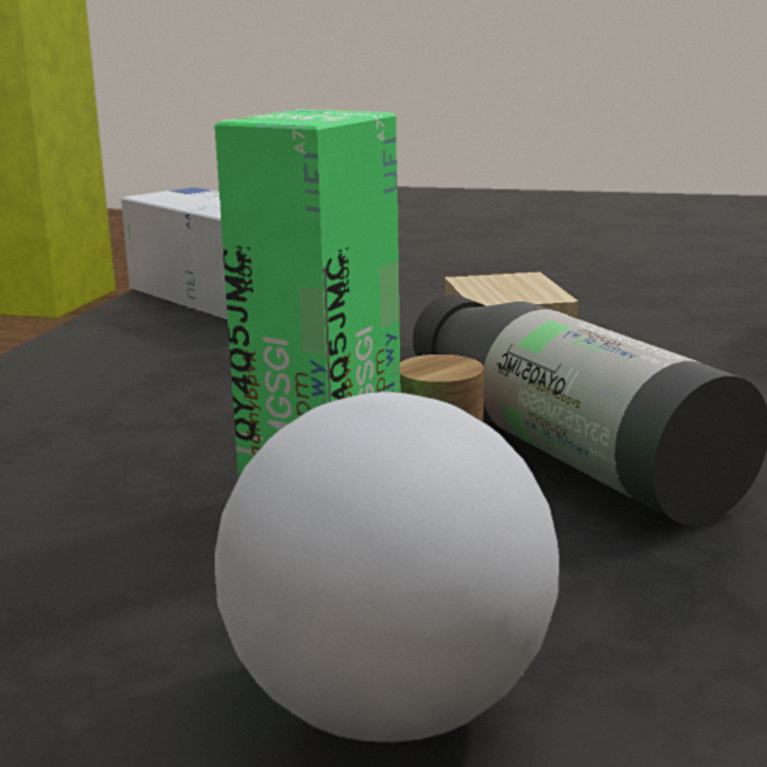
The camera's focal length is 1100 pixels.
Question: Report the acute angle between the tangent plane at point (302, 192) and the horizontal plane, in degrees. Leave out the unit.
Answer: 90

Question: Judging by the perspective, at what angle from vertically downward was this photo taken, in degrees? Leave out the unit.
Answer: 71

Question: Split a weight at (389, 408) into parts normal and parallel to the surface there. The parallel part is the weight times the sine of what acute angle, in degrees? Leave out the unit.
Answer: 7

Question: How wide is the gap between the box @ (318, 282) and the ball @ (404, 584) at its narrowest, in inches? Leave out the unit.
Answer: 1.5

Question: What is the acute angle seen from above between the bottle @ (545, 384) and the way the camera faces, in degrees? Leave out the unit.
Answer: 29

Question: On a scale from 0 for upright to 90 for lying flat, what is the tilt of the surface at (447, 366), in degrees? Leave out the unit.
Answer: 90

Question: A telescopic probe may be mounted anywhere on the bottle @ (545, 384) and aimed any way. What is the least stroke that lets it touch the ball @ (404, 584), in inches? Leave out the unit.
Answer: 2.6

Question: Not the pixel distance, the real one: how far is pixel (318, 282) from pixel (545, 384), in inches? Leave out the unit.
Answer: 3.5

